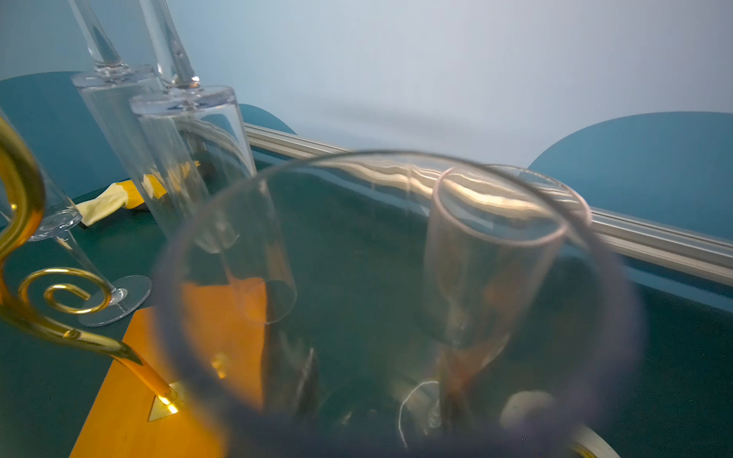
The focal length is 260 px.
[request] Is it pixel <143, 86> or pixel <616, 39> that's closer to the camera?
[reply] Pixel <143, 86>.
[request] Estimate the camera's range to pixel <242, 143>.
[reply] Roughly 13.5 centimetres.
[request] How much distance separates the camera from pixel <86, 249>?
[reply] Roughly 40.7 centimetres.
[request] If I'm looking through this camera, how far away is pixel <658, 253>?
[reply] Roughly 26.7 centimetres.
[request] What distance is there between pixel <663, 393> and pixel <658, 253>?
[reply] Roughly 12.3 centimetres.
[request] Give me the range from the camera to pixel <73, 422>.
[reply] Roughly 24.0 centimetres.
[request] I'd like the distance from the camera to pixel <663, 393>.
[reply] Roughly 23.2 centimetres.
